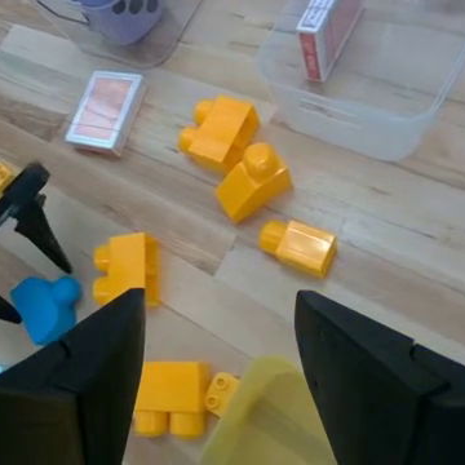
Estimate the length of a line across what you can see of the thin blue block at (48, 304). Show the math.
True size ≈ 6.2 cm
Endpoints: (22, 318), (81, 289)
Size in the image = √((81 − 22)² + (318 − 289)²) = 66 px
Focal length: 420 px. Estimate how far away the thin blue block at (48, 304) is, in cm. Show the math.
Distance = focal length × true size / size in the image = 420 × 6.2 / 66 = 39.5 cm
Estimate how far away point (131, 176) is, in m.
0.446
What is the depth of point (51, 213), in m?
0.471
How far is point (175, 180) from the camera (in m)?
0.425
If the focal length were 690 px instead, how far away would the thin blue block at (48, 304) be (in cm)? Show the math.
Distance = focal length × true size / size in the image = 690 × 6.2 / 66 = 64.8 cm
